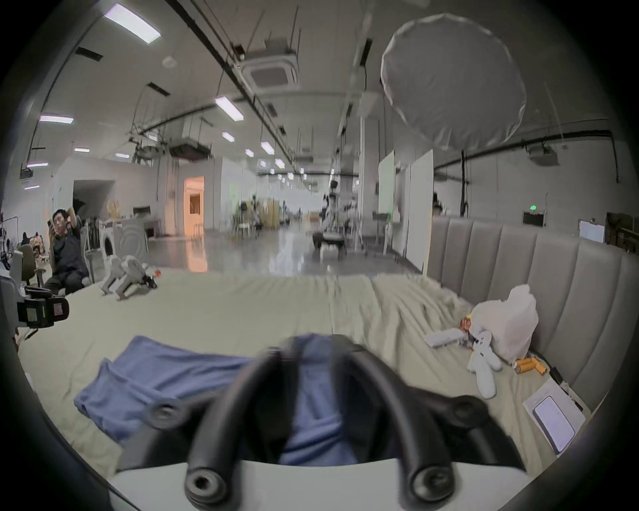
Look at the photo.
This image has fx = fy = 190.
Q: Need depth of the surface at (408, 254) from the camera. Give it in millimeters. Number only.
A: 3134
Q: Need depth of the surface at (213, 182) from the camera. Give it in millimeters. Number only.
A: 6043
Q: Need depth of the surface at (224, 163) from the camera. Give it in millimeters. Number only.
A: 6017
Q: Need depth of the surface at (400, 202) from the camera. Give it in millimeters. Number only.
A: 3586
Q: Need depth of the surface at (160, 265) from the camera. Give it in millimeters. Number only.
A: 2656
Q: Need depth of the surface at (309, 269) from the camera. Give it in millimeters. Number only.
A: 2869
